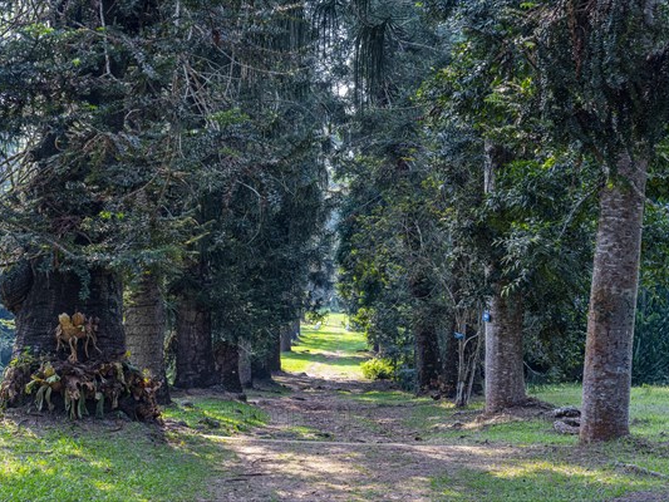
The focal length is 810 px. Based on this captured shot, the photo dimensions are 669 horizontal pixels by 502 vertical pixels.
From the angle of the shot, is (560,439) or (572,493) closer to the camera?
(572,493)

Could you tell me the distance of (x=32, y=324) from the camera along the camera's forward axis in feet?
34.9

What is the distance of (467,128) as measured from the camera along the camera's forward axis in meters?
14.7

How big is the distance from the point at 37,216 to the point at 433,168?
978 centimetres

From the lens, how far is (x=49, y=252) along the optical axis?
947 cm

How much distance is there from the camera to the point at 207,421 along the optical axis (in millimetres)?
13854

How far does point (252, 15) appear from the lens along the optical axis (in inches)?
373

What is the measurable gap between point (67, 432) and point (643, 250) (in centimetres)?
853

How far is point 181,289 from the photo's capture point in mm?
19526

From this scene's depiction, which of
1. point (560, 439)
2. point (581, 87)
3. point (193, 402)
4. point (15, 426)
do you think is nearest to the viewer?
point (581, 87)

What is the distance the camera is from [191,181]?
33.5ft

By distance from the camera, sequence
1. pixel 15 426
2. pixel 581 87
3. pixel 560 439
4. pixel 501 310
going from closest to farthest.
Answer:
pixel 581 87 → pixel 15 426 → pixel 560 439 → pixel 501 310

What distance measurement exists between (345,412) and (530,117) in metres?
13.7

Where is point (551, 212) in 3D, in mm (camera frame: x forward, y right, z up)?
(11727, 3130, 552)

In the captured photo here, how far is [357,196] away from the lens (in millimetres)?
24321

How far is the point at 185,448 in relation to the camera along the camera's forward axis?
10154 millimetres

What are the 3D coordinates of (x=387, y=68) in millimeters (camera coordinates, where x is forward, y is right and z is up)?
(11618, 754, 2614)

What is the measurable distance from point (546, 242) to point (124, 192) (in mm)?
5617

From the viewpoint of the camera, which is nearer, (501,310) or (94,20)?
(94,20)

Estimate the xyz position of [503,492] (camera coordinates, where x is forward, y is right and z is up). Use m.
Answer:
(7.74, 1.61, -2.30)

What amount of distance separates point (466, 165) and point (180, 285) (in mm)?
7736

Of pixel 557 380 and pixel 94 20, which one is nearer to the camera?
pixel 94 20

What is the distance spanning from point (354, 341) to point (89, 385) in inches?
2379
